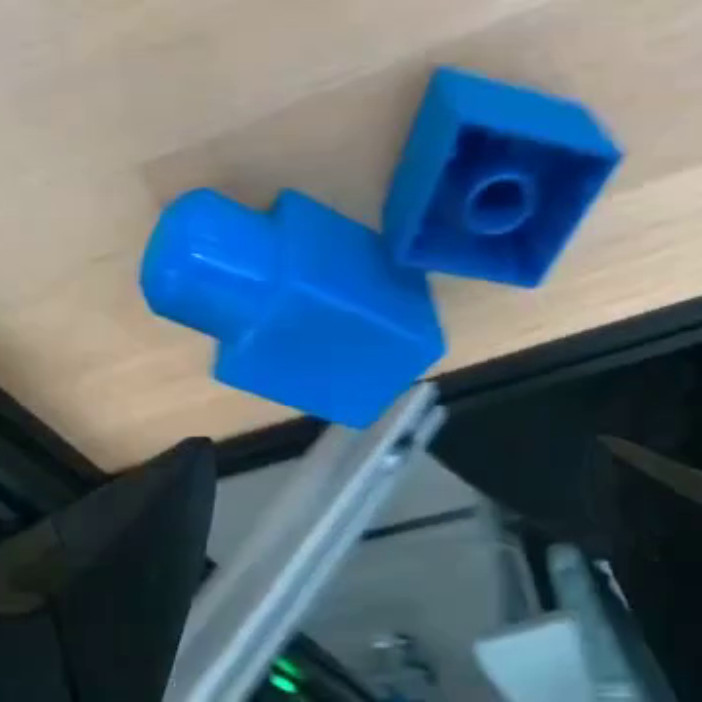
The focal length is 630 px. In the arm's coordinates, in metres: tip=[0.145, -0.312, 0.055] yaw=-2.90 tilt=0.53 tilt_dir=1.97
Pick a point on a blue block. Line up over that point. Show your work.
Blue block: at (511, 156)
Going straight down, the gripper lands at: (378, 370)
Gap right in the image ~ 0.025 m
Gap up in the image ~ 0.034 m
Image right, in the arm's axes = (cos(yaw), sin(yaw)) = (cos(-2.90), sin(-2.90)) = (-0.971, -0.239)
Image up, in the arm's axes = (-sin(yaw), cos(yaw)) = (0.239, -0.971)
Move = gap right * image right + gap up * image up = 0.025 * (-0.971, -0.239) + 0.034 * (0.239, -0.971) = (-0.016, -0.039) m
New position = tip + move = (0.145, -0.312) + (-0.016, -0.039) = (0.129, -0.351) m
Distance to move = sqrt((-0.016)**2 + (-0.039)**2) = 0.042 m
Lined up already (within 0.02 m)? 0.042 >= 0.02, so no
